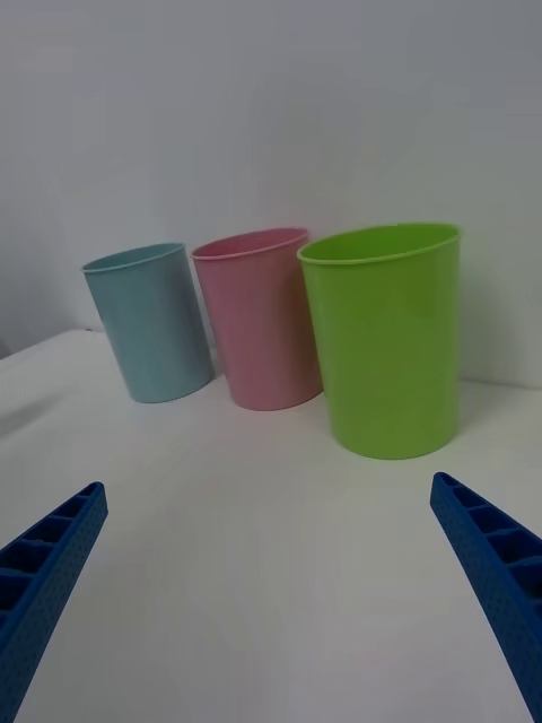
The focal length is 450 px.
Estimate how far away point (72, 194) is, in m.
0.88
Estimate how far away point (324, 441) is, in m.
0.53
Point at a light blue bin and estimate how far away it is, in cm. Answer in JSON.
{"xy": [151, 314], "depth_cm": 62.9}
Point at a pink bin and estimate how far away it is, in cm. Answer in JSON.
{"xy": [256, 299], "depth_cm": 52.3}
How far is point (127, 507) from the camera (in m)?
0.49
